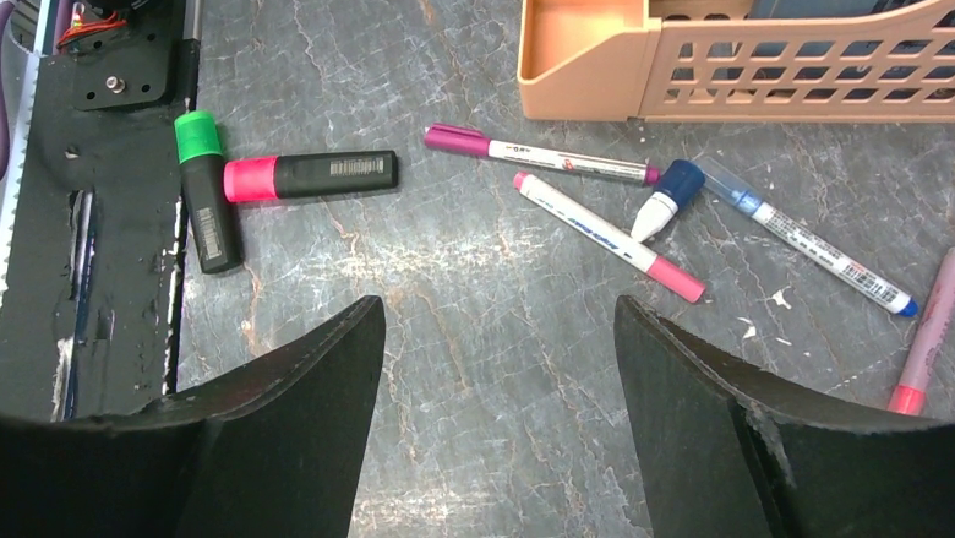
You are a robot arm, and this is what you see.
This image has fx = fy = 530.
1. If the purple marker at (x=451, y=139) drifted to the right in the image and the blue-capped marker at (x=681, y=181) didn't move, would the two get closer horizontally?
yes
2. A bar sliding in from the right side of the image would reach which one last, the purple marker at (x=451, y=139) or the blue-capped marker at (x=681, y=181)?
the purple marker
